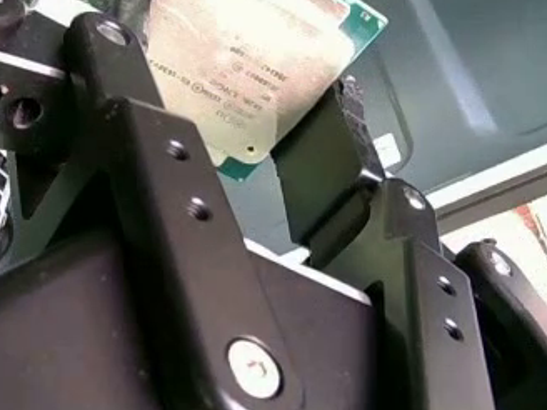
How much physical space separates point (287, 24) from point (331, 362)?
0.081 meters

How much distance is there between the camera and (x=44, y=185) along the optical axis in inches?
4.70

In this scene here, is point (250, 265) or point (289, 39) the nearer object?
point (250, 265)

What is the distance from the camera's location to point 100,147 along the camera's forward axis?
96mm

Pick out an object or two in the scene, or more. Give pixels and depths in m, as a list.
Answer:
- cpu (249, 40): 0.143 m

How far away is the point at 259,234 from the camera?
0.252 meters

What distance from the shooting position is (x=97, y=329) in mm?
71

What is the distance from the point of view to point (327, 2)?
0.145 m

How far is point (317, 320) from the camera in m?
0.091

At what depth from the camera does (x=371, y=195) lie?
13.6cm

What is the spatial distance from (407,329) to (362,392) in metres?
0.012

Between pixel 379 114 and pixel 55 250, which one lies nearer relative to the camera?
pixel 55 250

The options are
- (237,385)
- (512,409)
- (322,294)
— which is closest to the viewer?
(237,385)

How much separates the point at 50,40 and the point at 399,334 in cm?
8.0

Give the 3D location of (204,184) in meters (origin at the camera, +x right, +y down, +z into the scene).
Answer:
(-0.010, -0.003, 0.091)

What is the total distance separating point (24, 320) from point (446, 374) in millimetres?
53

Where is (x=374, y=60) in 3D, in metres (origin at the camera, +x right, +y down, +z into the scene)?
(0.042, -0.061, 0.286)

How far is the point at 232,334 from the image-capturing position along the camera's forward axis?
71mm
